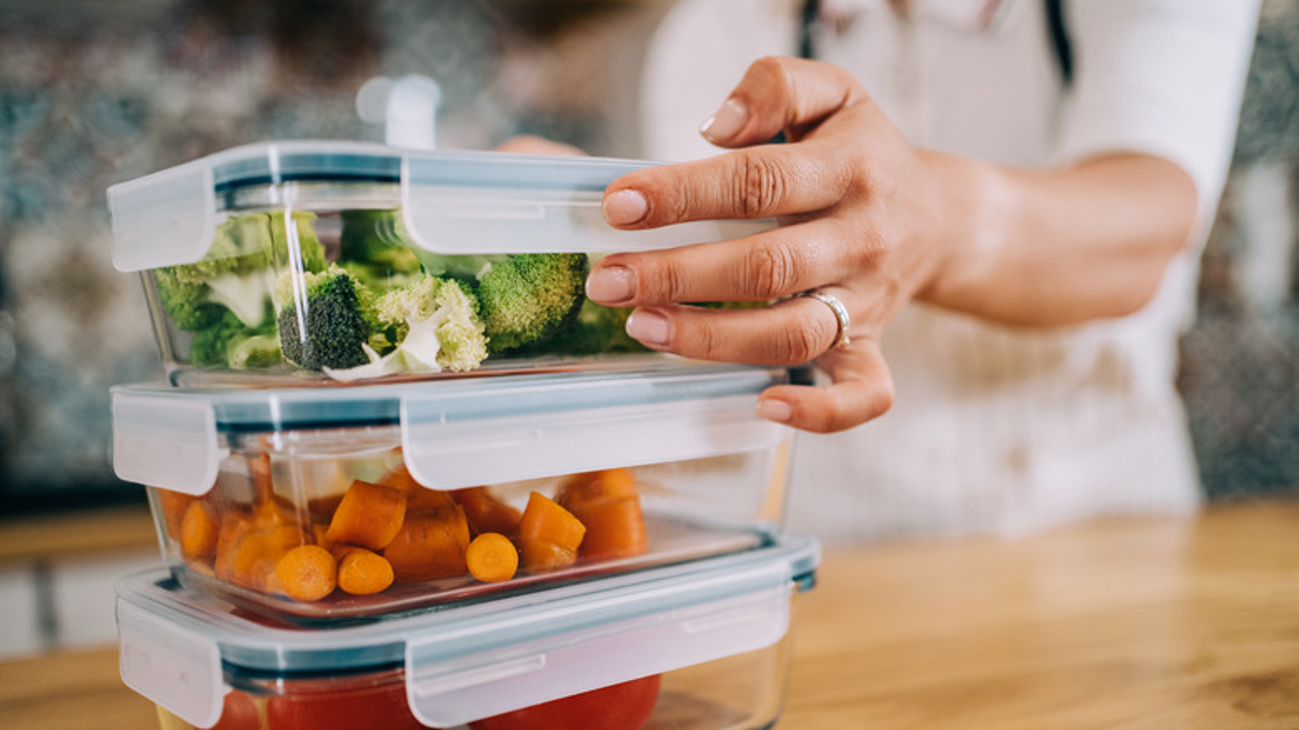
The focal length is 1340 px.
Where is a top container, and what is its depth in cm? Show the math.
Position in the image: (378, 262)
Opposite edges: (114, 262), (768, 227)
Size in pixels = √((768 − 114)² + (262 − 227)²) = 655 px
Real size ≈ 18.1 cm
Distance = focal length × real size / size in pixels = 1340 × 18.1 / 655 = 37.0 cm
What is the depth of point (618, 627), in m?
0.399
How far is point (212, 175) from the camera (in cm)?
35.9
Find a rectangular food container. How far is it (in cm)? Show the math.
Position in the image: (452, 484)
Opposite edges: (127, 479), (786, 464)
Size in pixels = √((786 − 127)² + (479 − 464)²) = 659 px
Real size ≈ 19.0 cm
Distance = focal length × real size / size in pixels = 1340 × 19.0 / 659 = 38.6 cm
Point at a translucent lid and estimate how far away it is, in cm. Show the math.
Position in the image: (462, 424)
Opposite edges: (117, 434), (786, 429)
Size in pixels = √((786 − 117)² + (434 − 429)²) = 669 px
Real size ≈ 19.5 cm
Distance = focal length × real size / size in pixels = 1340 × 19.5 / 669 = 39.1 cm
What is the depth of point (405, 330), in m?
0.366
